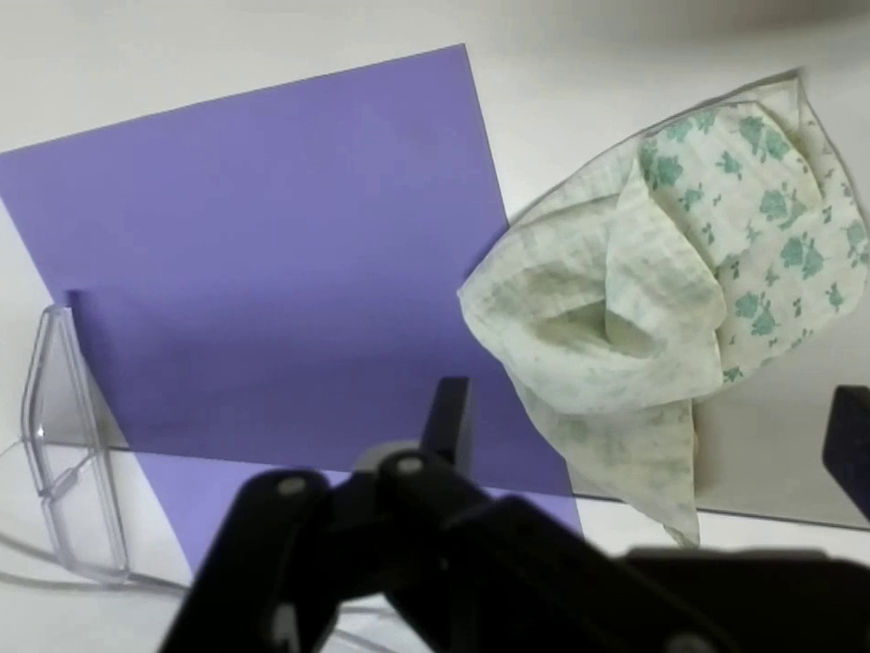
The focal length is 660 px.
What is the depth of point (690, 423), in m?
0.374
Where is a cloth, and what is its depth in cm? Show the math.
Location: (680, 264)
Edges: (556, 449), (801, 90)
Size in pixels = sqrt((801 - 556)^2 + (449 - 90)^2) = 435 px
Physical size ≈ 22.5 cm
Distance = focal length * physical size / size in pixels = 660 * 22.5 / 435 = 34.1 cm
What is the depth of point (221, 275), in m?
0.367
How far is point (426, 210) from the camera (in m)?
0.352
